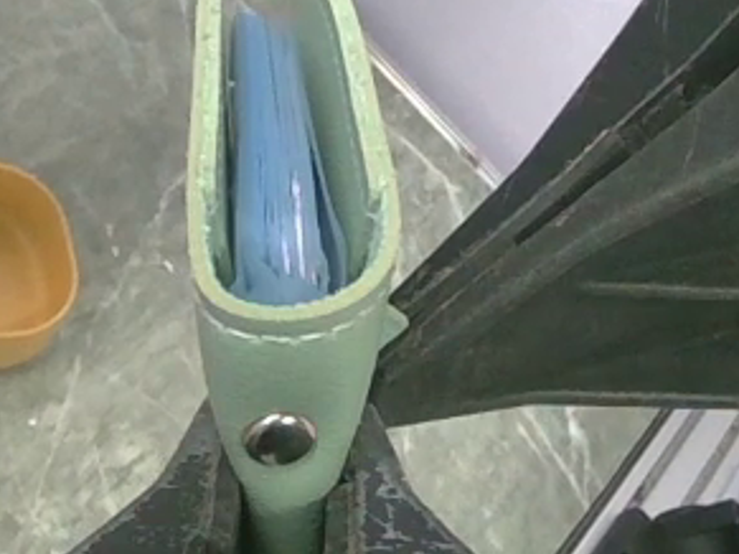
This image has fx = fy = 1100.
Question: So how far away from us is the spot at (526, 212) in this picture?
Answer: around 161 millimetres

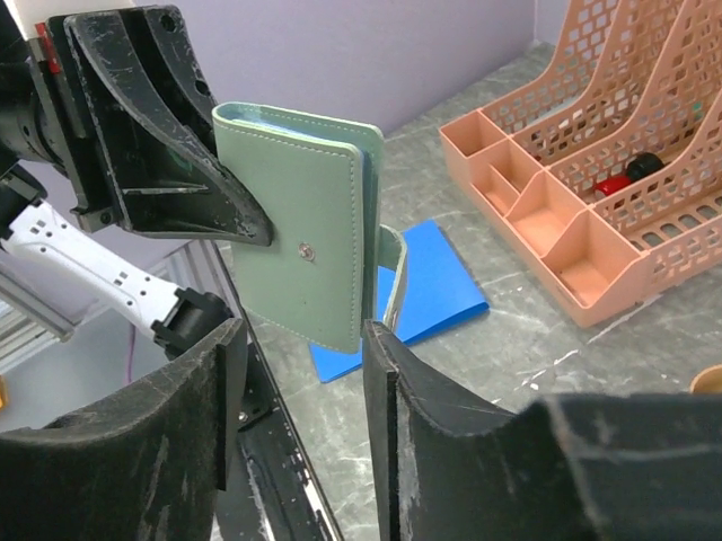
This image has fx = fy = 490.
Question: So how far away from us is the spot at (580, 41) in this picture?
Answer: around 690 millimetres

